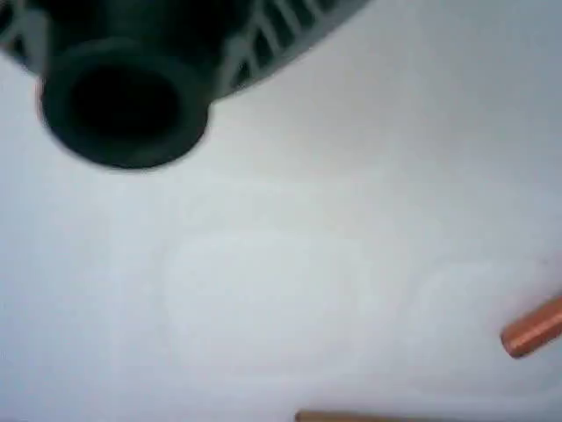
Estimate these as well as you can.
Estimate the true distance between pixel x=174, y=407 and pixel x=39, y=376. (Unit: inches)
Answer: 2.3 in
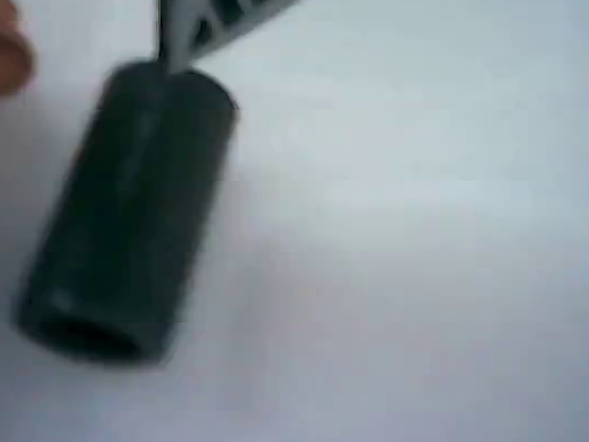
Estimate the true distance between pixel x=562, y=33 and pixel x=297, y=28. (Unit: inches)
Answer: 2.9 in
